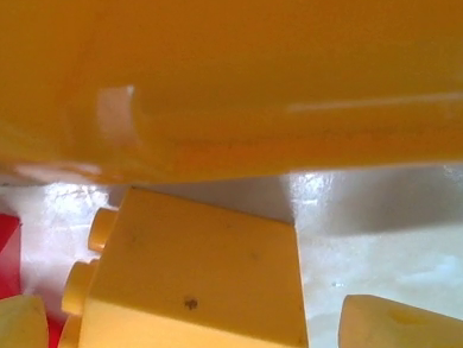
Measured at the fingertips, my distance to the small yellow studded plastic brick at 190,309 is 0.6 in.
